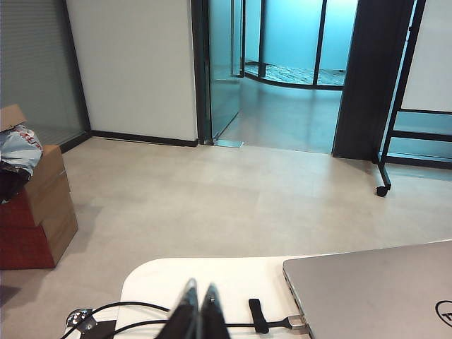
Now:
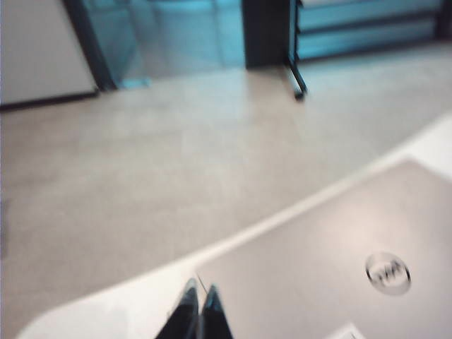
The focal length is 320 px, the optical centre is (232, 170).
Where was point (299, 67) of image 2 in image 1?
[387, 166]
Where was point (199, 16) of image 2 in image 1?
[299, 103]
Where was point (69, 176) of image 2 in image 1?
[154, 203]
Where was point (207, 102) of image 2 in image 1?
[289, 174]
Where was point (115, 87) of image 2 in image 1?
[212, 143]
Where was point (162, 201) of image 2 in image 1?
[226, 247]
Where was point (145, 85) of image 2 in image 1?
[237, 147]
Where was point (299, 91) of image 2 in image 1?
[383, 187]
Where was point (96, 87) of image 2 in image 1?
[197, 139]
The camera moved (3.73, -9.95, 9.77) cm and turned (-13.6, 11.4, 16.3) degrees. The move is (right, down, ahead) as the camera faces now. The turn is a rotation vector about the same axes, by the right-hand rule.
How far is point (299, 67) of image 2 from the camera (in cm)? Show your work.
In image 1: (387, 166)
Lens distortion: small
With the camera's turn undone = (387, 166) rotated by (13.6, -11.4, -16.3) degrees = (302, 58)
Shift in y = 58 - 67 = -9 px, too small to triangulate
Depth ~ 224.8 cm
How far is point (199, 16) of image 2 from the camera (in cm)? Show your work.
In image 1: (299, 103)
Lens distortion: small
With the camera's turn undone = (299, 103) rotated by (13.6, -11.4, -16.3) degrees = (204, 12)
Shift in x = 204 - 199 = 5 px, too small to triangulate
Depth ~ 330.0 cm
